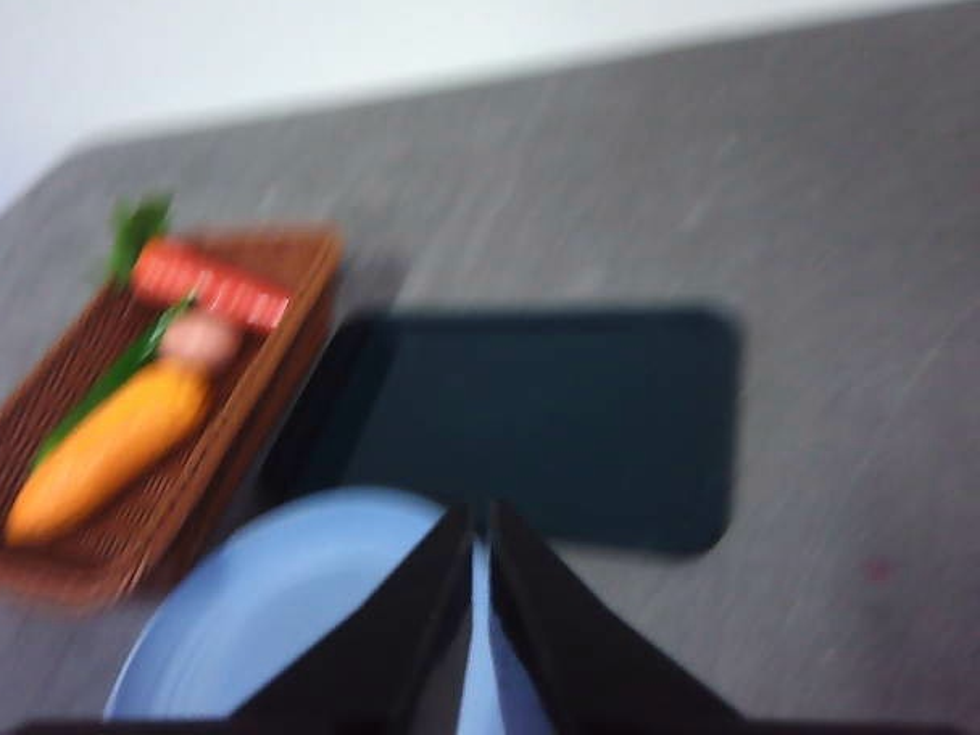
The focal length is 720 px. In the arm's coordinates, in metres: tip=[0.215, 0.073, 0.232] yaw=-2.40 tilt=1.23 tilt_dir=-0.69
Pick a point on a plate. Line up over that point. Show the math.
Plate: pixel (273, 622)
Spot straight below the gripper: below the image
Gap right in the image ≈ -0.187 m
Gap up in the image ≈ 0.110 m
Image right, in the arm's axes = (cos(yaw), sin(yaw)) = (cos(-2.40), sin(-2.40)) = (-0.737, -0.675)
Image up, in the arm's axes = (-sin(yaw), cos(yaw)) = (0.675, -0.737)
Move = gap right × image right + gap up × image up = -0.187 × (-0.737, -0.675) + 0.110 × (0.675, -0.737) = (0.212, 0.045) m
Goal = tip + move = (0.215, 0.073) + (0.212, 0.045) = (0.427, 0.118) m
Distance to move = √(0.212² + 0.045²) = 0.217 m
Lined up to begin with (within 0.02 m)? 0.217 ≥ 0.02, so no
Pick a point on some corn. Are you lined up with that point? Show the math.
Corn: pixel (112, 447)
Spot straight below the gripper: below the image
Gap right in the image ≈ -0.291 m
Gap up in the image ≈ 0.212 m
Image right, in the arm's axes = (cos(yaw), sin(yaw)) = (cos(-2.40), sin(-2.40)) = (-0.737, -0.675)
Image up, in the arm's axes = (-sin(yaw), cos(yaw)) = (0.675, -0.737)
Move = gap right × image right + gap up × image up = -0.291 × (-0.737, -0.675) + 0.212 × (0.675, -0.737) = (0.358, 0.040) m
Goal = tip + move = (0.215, 0.073) + (0.358, 0.040) = (0.573, 0.113) m
Distance to move = √(0.358² + 0.040²) = 0.360 m
Lined up (within 0.02 m)? 0.360 ≥ 0.02, so no
